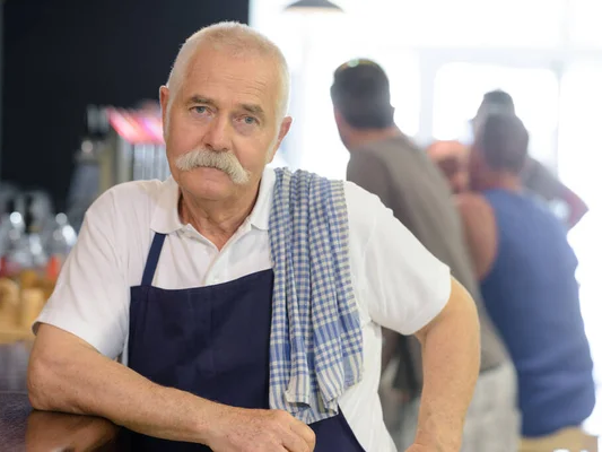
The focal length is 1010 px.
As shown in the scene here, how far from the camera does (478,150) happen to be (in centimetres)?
338

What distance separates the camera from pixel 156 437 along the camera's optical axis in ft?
5.59

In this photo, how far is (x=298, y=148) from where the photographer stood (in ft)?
24.9

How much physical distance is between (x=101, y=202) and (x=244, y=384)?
1.40 feet

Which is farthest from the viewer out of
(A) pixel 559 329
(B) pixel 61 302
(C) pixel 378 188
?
(A) pixel 559 329

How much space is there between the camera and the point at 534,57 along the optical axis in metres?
7.85

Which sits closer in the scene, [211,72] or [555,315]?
[211,72]

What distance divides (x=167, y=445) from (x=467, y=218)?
1.67 m

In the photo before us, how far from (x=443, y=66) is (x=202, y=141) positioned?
6.34 m

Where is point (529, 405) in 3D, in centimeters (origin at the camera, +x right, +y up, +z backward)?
(71, -56, -315)

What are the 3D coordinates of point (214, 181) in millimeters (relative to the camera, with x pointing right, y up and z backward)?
(-147, 76, -1704)

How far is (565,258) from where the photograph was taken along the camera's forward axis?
323 centimetres

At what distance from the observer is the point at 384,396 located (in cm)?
282

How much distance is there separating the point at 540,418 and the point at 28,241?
1.85 m

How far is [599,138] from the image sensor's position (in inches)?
307

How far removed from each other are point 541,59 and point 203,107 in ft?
21.5

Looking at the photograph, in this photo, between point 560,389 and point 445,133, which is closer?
point 560,389

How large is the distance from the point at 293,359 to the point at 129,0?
6.31 m

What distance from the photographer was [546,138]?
7784 millimetres

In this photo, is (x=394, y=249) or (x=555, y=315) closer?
(x=394, y=249)

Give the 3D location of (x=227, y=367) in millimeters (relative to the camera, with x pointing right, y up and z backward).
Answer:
(-125, -241, -1708)

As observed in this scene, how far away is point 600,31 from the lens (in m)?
7.88

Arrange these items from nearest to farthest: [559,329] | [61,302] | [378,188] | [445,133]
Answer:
[61,302] → [378,188] → [559,329] → [445,133]
